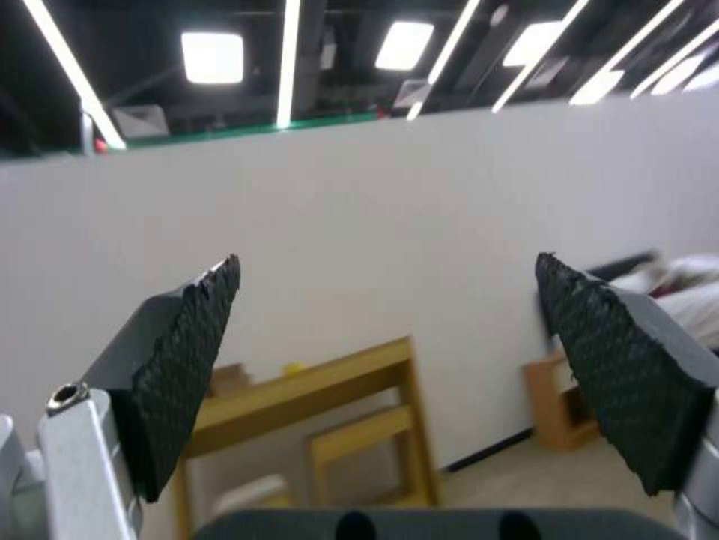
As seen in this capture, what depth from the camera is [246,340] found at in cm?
239.5

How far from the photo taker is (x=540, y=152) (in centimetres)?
340.9

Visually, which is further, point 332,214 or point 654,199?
point 654,199

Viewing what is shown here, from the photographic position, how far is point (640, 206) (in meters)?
3.570

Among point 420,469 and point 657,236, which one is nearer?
point 420,469

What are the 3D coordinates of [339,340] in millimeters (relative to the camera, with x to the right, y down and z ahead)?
(-141, 366, 2570)

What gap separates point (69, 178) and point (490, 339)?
118.56 inches

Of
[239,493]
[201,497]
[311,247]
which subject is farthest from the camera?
[311,247]

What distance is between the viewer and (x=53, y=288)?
6.883 ft

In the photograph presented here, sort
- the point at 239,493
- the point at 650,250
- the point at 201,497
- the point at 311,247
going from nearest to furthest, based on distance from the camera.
the point at 239,493, the point at 201,497, the point at 311,247, the point at 650,250

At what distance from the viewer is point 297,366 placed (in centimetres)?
211.4

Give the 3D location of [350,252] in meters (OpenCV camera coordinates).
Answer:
(-0.066, -0.102, 2.722)

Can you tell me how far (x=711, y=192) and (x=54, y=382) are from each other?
584.6cm

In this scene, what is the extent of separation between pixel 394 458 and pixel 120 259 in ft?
6.516

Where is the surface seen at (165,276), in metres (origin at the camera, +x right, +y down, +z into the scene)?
(-1.233, 0.027, 2.303)

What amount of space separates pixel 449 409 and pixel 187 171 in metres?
2.219

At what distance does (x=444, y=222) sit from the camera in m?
2.993

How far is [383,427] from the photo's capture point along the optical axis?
82.95 inches

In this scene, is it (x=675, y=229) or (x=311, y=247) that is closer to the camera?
(x=311, y=247)

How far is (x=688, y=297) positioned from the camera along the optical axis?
6.769ft

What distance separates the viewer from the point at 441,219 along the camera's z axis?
9.808ft

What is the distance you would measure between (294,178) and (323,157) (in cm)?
26.5

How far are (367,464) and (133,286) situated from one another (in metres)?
1.718
